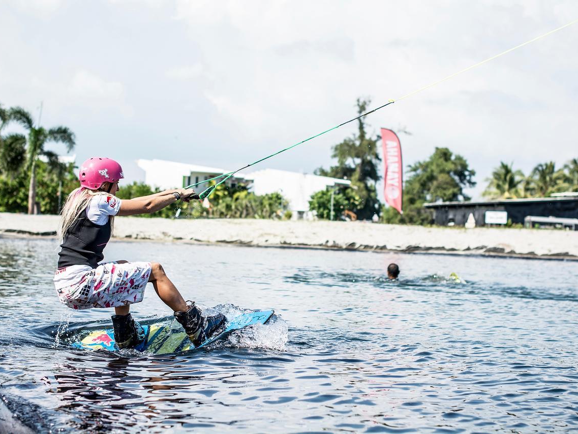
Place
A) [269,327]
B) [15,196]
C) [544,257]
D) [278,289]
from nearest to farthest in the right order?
[269,327]
[278,289]
[544,257]
[15,196]

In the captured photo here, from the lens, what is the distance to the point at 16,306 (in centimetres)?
992

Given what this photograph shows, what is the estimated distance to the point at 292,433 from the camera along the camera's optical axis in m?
4.52

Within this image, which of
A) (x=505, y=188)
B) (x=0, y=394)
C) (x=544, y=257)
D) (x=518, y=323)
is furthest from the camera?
(x=505, y=188)

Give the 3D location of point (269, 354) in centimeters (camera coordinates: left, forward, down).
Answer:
(21, 708, 149)

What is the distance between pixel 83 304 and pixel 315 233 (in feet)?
97.7

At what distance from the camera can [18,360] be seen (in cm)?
622

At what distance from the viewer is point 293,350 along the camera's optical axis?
24.4ft

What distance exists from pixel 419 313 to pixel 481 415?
624 centimetres

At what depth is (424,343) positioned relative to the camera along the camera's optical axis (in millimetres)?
8239

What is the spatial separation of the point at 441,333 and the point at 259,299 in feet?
14.1

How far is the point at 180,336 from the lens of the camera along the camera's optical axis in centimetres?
714

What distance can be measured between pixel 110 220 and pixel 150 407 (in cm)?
200

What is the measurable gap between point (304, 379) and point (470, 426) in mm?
1714

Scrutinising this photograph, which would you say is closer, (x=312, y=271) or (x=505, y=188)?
(x=312, y=271)

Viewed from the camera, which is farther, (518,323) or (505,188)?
(505,188)

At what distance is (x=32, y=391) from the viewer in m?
5.11

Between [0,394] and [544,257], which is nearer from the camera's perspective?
[0,394]

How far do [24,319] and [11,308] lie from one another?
1133 millimetres

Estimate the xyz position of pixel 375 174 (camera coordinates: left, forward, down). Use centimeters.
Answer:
(-951, 7229, -465)

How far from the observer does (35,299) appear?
10833 millimetres

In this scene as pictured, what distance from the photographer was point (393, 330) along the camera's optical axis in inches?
362

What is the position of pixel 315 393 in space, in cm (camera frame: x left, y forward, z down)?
(-23, 558, 150)
